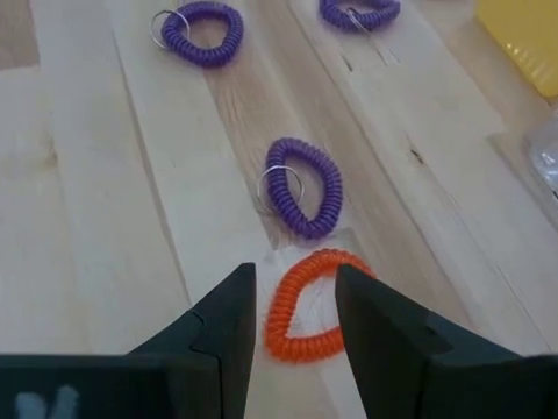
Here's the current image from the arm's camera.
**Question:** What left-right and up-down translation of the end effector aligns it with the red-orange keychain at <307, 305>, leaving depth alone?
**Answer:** 0.4 inches to the right, then 1.7 inches down

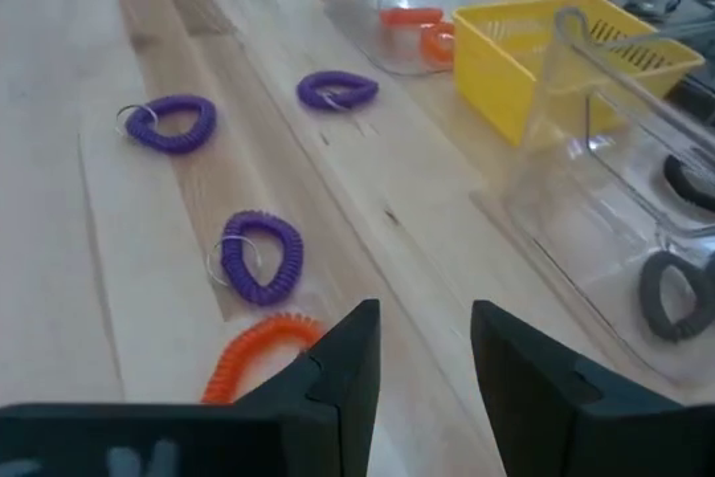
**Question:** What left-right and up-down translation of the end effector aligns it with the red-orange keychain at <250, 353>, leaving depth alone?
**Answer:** 2.6 inches to the left, then 2.0 inches down

